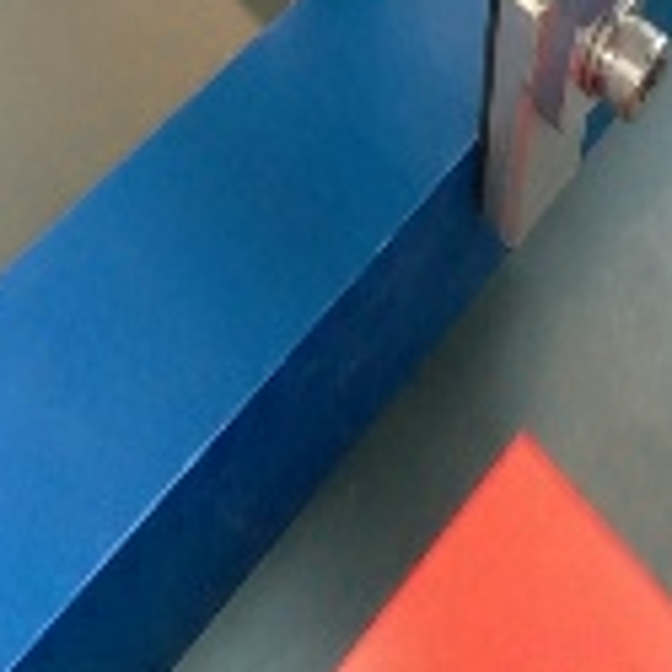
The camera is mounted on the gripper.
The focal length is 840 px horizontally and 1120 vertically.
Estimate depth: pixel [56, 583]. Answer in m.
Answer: 0.112
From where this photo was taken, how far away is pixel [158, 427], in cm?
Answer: 12.0
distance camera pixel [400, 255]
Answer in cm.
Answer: 13.7
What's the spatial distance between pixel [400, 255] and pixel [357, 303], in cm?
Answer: 1.0
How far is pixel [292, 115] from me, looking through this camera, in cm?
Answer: 14.2
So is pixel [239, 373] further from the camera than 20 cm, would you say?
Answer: No.
